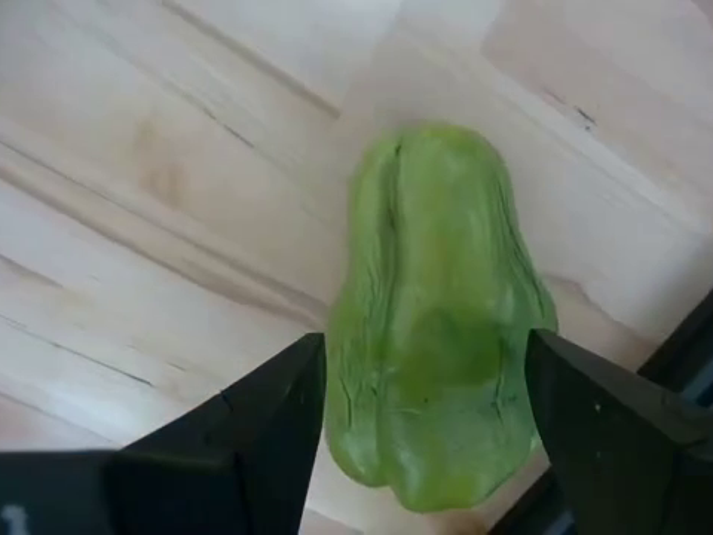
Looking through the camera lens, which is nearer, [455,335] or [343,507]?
[455,335]

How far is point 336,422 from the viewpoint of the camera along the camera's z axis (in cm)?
12.7

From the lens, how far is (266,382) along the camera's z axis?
78 millimetres

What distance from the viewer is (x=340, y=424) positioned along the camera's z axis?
0.126 meters

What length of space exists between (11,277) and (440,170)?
0.145m

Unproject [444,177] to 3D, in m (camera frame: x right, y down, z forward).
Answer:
(0.022, -0.022, 0.119)

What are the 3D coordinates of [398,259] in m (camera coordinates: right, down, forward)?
(0.011, -0.002, 0.121)

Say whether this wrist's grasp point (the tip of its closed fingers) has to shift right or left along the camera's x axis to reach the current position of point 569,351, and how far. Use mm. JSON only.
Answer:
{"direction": "right", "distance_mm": 24}

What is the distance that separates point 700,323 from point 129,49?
20.3cm

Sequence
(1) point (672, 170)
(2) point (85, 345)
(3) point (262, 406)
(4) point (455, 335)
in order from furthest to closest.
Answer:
(2) point (85, 345), (1) point (672, 170), (4) point (455, 335), (3) point (262, 406)

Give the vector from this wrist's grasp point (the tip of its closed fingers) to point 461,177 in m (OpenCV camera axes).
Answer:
(0.010, -0.041, 0.011)

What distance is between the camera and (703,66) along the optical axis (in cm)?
13.6

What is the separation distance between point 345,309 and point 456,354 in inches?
1.24

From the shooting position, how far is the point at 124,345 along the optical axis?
0.569ft

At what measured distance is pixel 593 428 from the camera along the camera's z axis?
0.247 ft

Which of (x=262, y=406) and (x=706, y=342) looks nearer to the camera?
(x=262, y=406)

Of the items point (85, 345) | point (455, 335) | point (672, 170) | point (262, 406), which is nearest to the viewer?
point (262, 406)

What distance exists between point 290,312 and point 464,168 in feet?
0.264

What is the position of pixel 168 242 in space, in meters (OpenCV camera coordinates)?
(-0.060, -0.008, 0.159)

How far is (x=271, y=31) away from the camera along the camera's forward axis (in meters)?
0.135

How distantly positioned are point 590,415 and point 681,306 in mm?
120

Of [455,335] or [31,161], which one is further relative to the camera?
[31,161]

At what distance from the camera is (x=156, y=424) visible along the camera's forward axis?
7.33 inches

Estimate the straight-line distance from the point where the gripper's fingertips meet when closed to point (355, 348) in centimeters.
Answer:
2.3

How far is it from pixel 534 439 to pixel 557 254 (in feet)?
0.207

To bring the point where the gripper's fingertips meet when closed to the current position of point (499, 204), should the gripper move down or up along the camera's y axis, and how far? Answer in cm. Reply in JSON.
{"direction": "up", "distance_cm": 3.5}

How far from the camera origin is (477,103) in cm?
14.2
